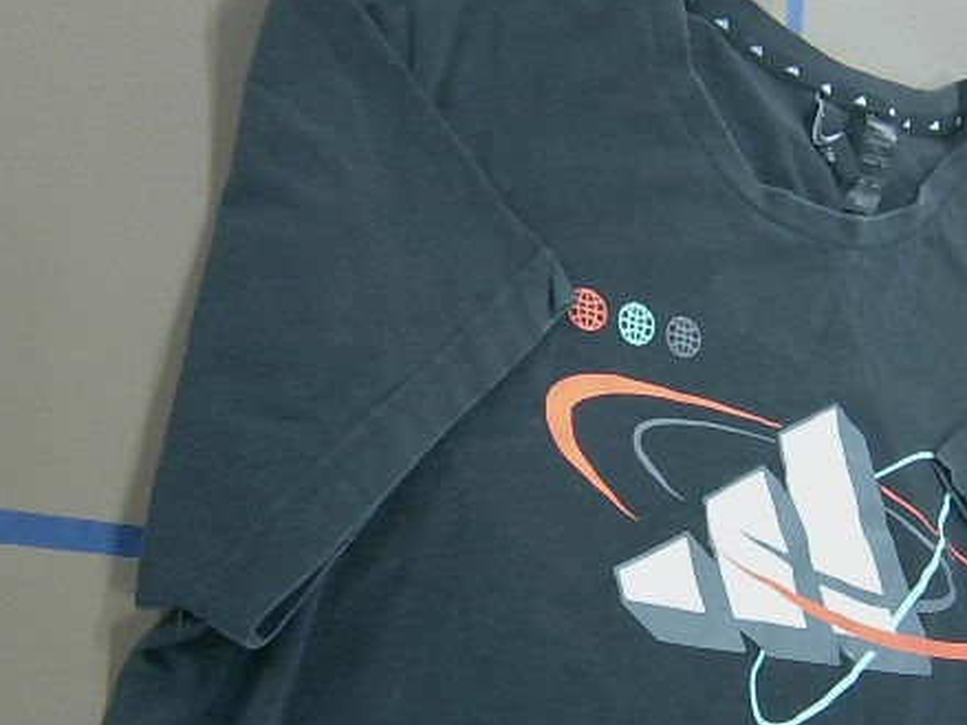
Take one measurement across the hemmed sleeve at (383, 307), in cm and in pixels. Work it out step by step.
Actual size ≈ 12.1 cm
Edges: (206, 267), (536, 343)
Size in the image = sqrt((536 - 206)^2 + (343 - 267)^2) = 339 px
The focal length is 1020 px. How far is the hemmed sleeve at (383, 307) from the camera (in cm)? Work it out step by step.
Distance from the camera = focal length * actual size / size in the image = 1020 * 12.1 / 339 = 36.4 cm
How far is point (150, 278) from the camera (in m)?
0.338
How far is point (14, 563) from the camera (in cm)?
30.5
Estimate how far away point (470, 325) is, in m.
0.382
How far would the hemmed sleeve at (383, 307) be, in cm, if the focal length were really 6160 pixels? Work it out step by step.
Distance from the camera = focal length * actual size / size in the image = 6160 * 12.1 / 339 = 219.9 cm
